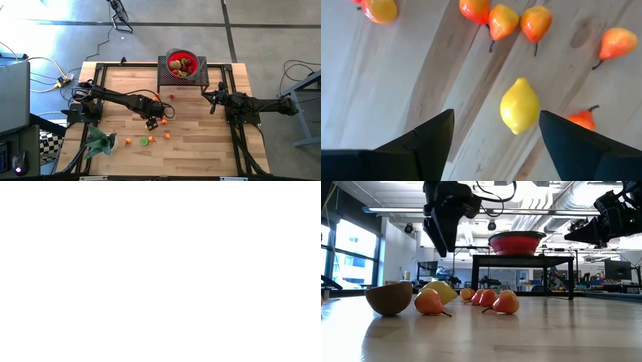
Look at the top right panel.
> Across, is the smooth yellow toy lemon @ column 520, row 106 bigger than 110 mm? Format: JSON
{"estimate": false}
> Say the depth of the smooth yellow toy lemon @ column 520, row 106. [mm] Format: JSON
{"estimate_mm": 170}
